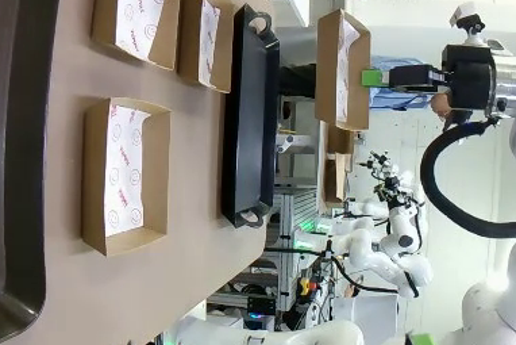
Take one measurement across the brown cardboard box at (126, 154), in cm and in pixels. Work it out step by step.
Real size ≈ 15.7 cm
Opposite edges: (124, 252), (128, 99)
Size in the image = √((128 − 124)² + (252 − 99)²) = 153 px
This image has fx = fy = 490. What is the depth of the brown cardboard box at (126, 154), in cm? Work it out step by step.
Distance = focal length × real size ÷ size in the image = 490 × 15.7 ÷ 153 = 50.3 cm
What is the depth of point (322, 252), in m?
2.672
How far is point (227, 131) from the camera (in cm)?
83.2
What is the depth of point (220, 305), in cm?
262.7
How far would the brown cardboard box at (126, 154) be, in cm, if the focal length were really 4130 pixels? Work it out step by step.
Distance = focal length × real size ÷ size in the image = 4130 × 15.7 ÷ 153 = 423.8 cm
